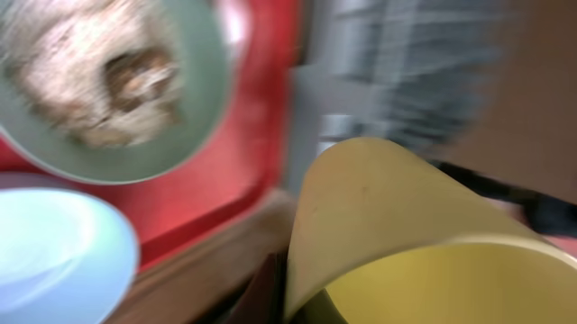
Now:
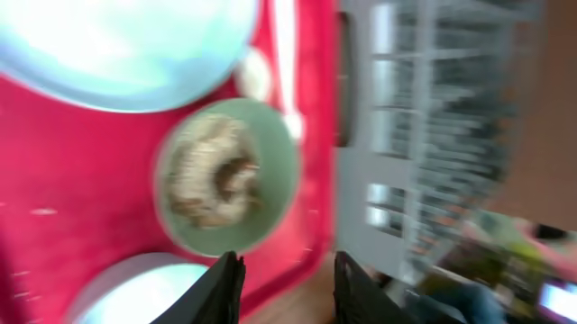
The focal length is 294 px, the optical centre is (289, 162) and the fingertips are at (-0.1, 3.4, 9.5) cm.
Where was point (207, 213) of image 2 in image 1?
[96, 125]
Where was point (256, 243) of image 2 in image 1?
[173, 169]
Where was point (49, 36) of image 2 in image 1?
out of view
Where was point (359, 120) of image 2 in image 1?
[321, 32]
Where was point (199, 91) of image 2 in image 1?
out of view
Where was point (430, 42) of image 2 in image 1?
out of view
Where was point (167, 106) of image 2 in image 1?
out of view
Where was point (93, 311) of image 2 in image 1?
out of view
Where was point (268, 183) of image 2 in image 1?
[192, 93]
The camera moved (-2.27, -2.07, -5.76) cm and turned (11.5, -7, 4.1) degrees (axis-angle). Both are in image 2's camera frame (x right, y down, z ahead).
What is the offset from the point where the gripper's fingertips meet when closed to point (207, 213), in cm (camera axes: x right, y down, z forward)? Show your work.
Match in image 1: (96, 125)
Lens distortion: small
Corrected for the turn = (96, 125) rotated by (-11.5, 7, -4.1) degrees = (144, 196)
Shift in x = 144 - 207 = -63 px
Pixels from centre = 144 - 289 = -145 px
Depth = (focal length * move right - pixels from centre * move ahead) / shift = (294 * (-2.27) - (-145) * (-5.76)) / (-63) = (-667.38 - 835.2) / (-63) = -1502.58 / (-63) = 23.9 cm
Right of the camera = (x - centre x) * depth / focal length = (207 - 289) * 23.9 / 294 = -6.7 cm
Down from the camera = (y - centre y) * depth / focal length = (213 - 162) * 23.9 / 294 = 4.1 cm
From the fingertips = (right, down, depth) - fingertips = (-6.7, 4.1, 23.9) - (-0.1, 3.4, 9.5) = (-6.6, 0.7, 14.4) cm
Is that point where the fingertips would close? no
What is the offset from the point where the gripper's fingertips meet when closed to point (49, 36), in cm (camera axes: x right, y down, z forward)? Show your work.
Match in image 1: out of view, so can't triangulate
Depth: about 16.1 cm
Right of the camera: about -13.4 cm
Down from the camera: about -7.0 cm
From the fingertips = (right, down, depth) - fingertips = (-13.4, -7.0, 16.1) - (-0.1, 3.4, 9.5) = (-13.3, -10.4, 6.6) cm
Is that point where the fingertips would close? no
